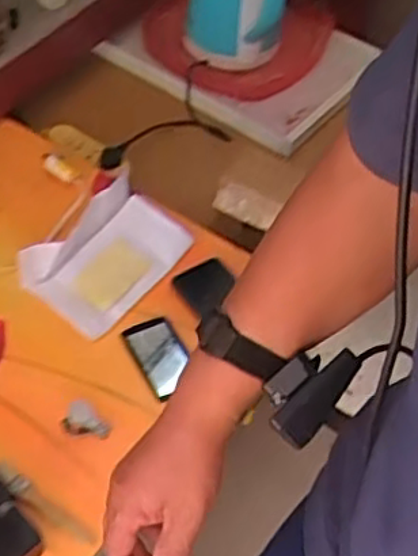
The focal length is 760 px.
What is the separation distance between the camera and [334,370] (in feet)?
1.64

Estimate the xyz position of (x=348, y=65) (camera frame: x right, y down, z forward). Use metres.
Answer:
(0.200, -0.307, 1.226)

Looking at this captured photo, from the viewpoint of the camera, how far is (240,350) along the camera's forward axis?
494mm

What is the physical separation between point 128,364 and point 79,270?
138 mm

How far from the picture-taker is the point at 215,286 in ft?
3.19

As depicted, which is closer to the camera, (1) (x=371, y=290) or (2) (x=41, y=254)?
(1) (x=371, y=290)

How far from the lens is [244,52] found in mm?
1218

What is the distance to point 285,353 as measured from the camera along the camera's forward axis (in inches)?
19.75

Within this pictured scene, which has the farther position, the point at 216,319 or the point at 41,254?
the point at 41,254

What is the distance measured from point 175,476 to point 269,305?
131 millimetres

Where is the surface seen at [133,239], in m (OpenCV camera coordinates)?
(-0.096, -0.047, 0.973)

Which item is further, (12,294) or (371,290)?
(12,294)

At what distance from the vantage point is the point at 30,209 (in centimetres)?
101.7

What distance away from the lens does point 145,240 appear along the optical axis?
0.98m

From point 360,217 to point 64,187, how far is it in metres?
0.65

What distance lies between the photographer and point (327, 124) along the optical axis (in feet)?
3.88

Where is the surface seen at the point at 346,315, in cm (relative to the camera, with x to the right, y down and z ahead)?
(8.8, 2.5, 50.6)

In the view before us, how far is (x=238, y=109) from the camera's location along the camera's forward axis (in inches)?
46.81

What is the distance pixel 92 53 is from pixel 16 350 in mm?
496

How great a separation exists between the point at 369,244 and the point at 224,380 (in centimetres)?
12.1

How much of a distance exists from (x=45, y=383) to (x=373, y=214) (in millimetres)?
519
